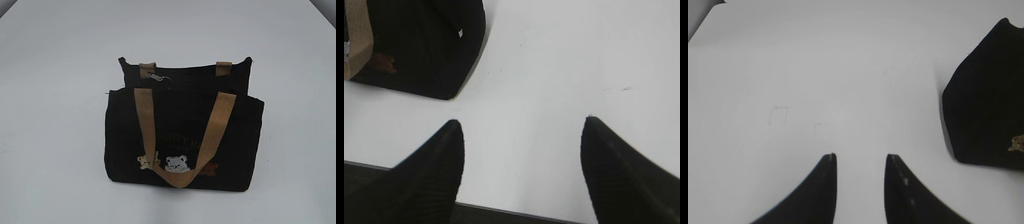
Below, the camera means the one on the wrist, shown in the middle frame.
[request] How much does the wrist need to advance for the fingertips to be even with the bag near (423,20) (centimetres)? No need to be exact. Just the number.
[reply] 22
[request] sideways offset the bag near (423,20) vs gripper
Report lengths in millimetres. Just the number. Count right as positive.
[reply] -110
